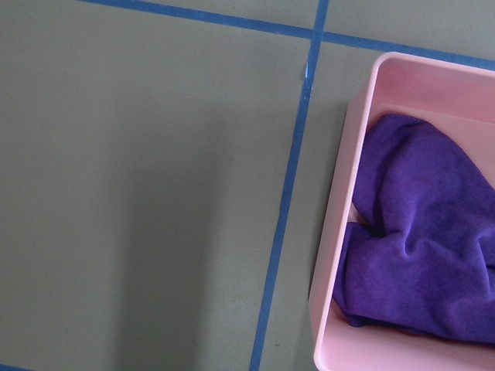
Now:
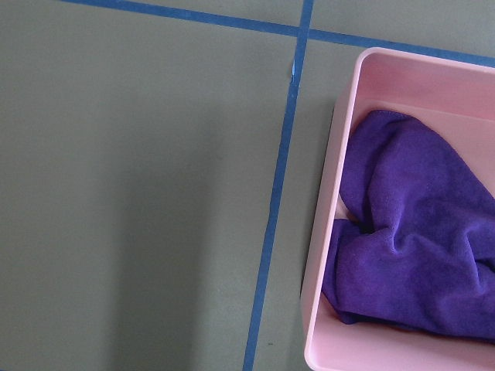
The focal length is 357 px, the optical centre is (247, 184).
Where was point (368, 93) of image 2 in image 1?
[383, 97]
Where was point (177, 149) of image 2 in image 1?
[188, 149]
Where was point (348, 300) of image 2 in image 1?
[357, 303]
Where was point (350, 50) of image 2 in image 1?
[364, 53]
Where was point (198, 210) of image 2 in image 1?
[208, 210]
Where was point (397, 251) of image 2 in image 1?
[408, 256]
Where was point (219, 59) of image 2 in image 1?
[232, 59]
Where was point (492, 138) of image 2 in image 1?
out of view
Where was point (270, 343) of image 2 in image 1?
[277, 344]
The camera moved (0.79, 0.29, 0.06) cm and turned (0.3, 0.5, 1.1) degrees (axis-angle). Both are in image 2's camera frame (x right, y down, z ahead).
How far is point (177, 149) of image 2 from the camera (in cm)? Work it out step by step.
Same point in image 1: (188, 149)
Lens distortion: small
With the camera's turn undone = (188, 149) rotated by (-0.3, -0.5, -1.1) degrees = (184, 152)
Parallax in x = 184 - 177 = 7 px, too small to triangulate
Depth: about 36.7 cm
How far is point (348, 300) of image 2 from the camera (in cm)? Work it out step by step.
Same point in image 1: (357, 303)
Lens distortion: small
With the camera's turn undone = (357, 303) rotated by (-0.3, -0.5, -1.1) degrees = (356, 303)
Parallax in x = 356 - 348 = 8 px, too small to triangulate
Depth: about 34.5 cm
